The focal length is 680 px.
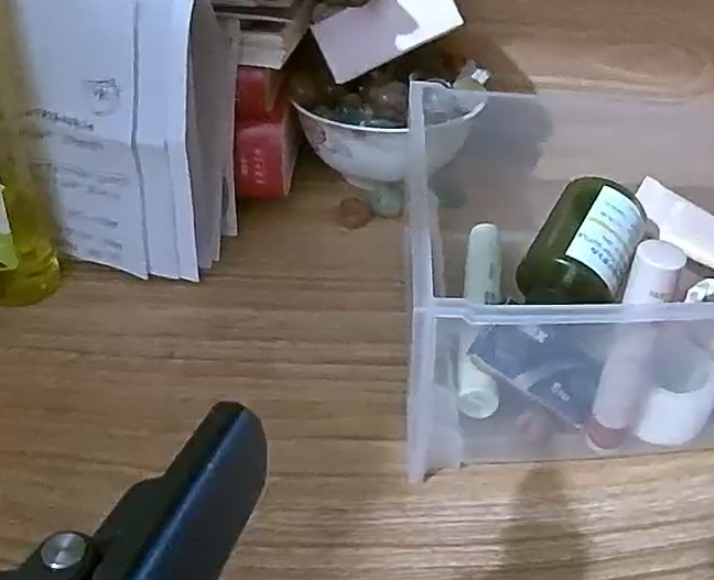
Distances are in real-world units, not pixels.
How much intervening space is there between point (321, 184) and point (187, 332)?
13.6 centimetres

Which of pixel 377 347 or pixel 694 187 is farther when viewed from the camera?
pixel 694 187

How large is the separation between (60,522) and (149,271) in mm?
133

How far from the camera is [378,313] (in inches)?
11.72

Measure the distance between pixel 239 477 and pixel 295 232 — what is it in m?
0.245

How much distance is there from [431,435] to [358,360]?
0.219 ft

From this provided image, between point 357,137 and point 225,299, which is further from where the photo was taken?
point 357,137

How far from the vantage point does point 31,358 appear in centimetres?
27.1

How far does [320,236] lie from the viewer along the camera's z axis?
13.54 inches

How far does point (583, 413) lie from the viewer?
0.684ft

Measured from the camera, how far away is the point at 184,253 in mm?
300

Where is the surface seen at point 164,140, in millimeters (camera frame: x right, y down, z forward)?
(-80, -58, 264)

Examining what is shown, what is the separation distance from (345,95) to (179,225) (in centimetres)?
11.5

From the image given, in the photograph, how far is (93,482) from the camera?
22.4 cm

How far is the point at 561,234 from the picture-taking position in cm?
25.9

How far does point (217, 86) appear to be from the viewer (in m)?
0.289

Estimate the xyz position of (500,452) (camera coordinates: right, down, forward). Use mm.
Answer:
(47, 56, 224)

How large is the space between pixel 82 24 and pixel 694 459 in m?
0.292

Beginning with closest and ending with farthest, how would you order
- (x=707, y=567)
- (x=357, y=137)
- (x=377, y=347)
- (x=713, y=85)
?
(x=707, y=567), (x=377, y=347), (x=357, y=137), (x=713, y=85)

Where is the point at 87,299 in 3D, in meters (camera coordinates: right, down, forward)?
(-0.128, 0.007, 0.303)

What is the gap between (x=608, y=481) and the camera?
0.222 m

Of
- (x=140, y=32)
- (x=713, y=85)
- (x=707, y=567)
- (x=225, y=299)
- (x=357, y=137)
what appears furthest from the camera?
(x=713, y=85)

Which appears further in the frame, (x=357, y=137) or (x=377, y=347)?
(x=357, y=137)
